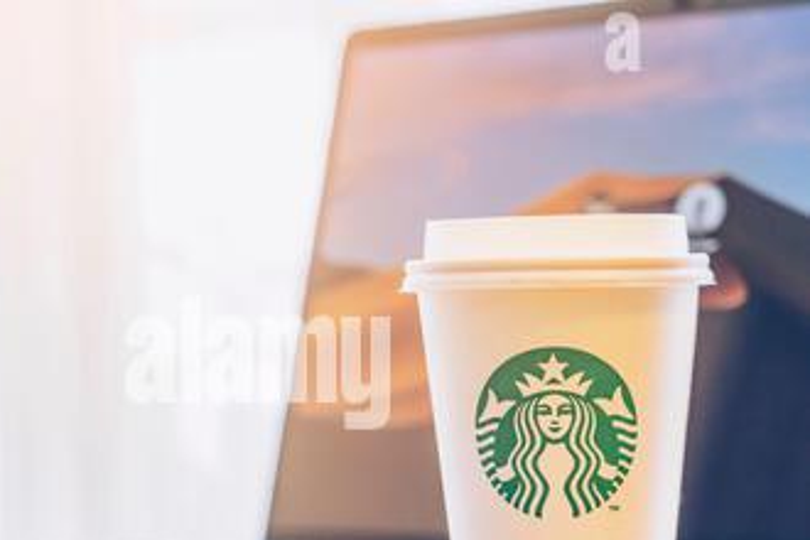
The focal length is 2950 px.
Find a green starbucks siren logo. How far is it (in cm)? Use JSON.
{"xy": [555, 430], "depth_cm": 86.2}
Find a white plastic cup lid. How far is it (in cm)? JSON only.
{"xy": [560, 251], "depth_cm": 86.6}
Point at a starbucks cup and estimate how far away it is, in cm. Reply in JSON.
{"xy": [563, 416], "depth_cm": 86.2}
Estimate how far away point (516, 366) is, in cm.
86.8
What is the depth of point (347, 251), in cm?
122.6
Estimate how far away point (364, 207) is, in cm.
122.4
